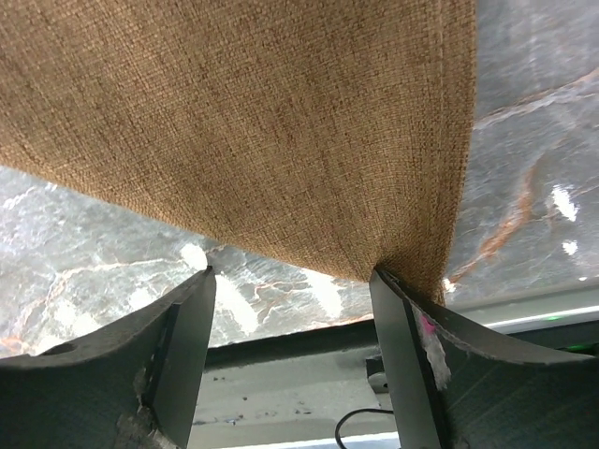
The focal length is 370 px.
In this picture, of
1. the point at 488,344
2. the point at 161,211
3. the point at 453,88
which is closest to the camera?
the point at 488,344

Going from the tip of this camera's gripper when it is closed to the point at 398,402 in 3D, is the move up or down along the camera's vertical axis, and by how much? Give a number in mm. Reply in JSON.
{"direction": "down", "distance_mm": 34}

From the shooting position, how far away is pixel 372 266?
14.2 centimetres

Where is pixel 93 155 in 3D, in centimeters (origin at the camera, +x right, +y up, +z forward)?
(-6.3, 2.1, 11.2)

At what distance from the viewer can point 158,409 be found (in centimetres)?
8.7

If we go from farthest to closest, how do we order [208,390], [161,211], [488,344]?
[208,390], [161,211], [488,344]

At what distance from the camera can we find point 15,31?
0.09 meters

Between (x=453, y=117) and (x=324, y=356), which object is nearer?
(x=453, y=117)

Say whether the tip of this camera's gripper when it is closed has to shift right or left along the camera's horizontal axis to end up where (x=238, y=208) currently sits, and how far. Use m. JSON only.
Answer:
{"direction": "left", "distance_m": 0.018}

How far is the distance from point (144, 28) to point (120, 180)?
0.05m

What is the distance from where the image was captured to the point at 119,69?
0.10 m

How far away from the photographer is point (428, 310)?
9.7 cm

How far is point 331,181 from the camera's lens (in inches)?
4.66

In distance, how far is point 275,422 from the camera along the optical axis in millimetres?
254

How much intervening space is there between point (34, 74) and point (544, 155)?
14.9 cm

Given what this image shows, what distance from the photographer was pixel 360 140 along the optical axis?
10.8 cm

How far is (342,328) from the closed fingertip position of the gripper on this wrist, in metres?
0.06

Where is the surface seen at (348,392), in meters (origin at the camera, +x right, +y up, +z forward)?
(0.031, -0.102, 0.222)

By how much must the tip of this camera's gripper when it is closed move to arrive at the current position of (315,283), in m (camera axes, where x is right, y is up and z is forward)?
(0.010, -0.004, 0.007)

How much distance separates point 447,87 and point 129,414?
4.22 inches

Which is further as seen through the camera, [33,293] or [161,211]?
[33,293]

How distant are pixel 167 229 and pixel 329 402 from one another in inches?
6.35

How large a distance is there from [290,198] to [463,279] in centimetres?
8.3

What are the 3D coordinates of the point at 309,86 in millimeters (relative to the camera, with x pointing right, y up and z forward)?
(3, 37, 98)

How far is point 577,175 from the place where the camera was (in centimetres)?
11.5

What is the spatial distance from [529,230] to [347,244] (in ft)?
0.22
